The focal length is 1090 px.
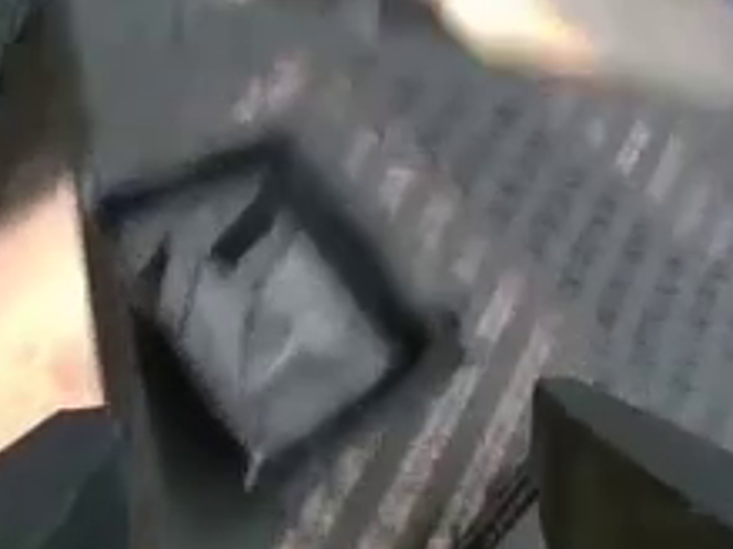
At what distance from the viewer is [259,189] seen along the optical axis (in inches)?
7.83

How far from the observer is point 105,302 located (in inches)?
7.01

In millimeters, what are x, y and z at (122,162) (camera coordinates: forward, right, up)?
(184, -43, 20)

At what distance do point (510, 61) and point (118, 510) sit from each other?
205mm

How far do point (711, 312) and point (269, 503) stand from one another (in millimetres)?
138

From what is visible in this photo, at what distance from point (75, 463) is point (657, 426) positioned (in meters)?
0.05

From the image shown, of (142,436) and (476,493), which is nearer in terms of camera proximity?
(142,436)

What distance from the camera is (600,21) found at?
94.66 inches

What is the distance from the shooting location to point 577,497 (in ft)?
0.32

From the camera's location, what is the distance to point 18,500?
0.252ft

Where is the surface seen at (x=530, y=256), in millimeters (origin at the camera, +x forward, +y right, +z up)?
(236, 34, 4)

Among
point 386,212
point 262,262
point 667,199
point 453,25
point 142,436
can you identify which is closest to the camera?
point 142,436

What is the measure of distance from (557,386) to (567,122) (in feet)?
0.57

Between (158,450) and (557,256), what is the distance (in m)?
0.11

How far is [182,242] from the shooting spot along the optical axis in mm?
182

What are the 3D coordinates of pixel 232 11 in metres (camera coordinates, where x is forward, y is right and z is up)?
(0.222, -0.028, 0.055)

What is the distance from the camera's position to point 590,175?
26.7 centimetres

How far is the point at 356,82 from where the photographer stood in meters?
0.23

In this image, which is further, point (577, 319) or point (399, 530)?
point (577, 319)

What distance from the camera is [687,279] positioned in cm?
26.6

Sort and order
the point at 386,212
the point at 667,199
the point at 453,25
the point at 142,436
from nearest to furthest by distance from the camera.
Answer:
the point at 142,436
the point at 386,212
the point at 667,199
the point at 453,25

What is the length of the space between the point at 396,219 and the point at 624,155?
0.09 metres

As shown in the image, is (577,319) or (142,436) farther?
(577,319)
